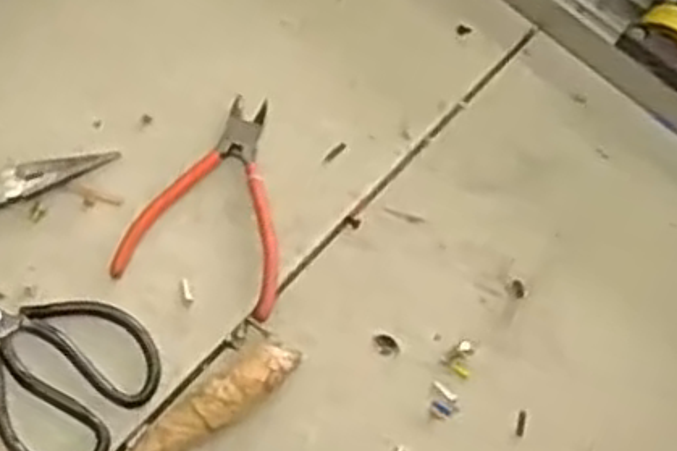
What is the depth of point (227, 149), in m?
0.66
